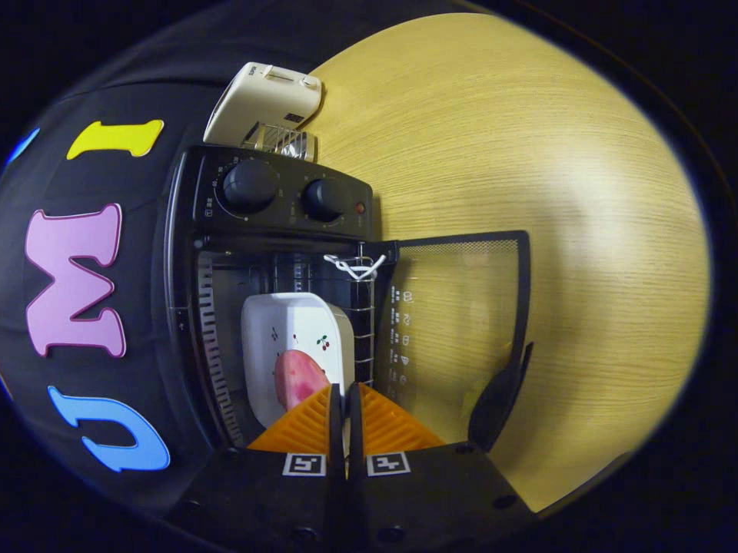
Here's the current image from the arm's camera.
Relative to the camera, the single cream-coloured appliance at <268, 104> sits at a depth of 257 mm.
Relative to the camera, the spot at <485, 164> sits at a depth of 173 mm.
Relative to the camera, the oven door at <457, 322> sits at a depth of 199 mm.
